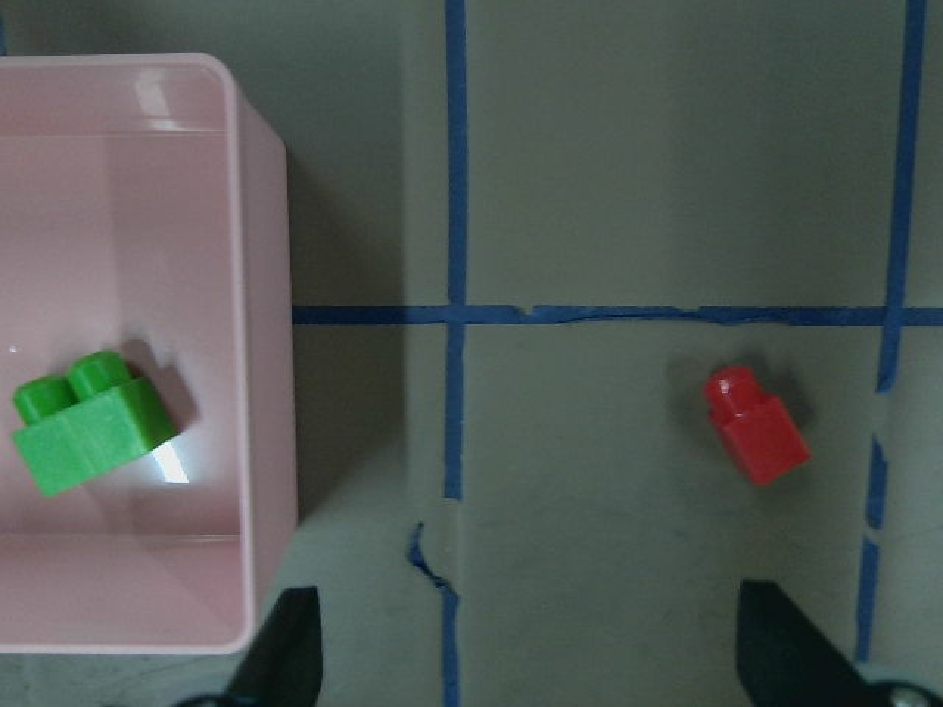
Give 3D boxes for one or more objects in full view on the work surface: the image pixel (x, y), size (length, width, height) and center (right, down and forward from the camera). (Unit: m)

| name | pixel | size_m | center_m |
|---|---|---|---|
| red toy block | [756, 429] | [0.059, 0.035, 0.031] | [0.144, 0.035, 0.359] |

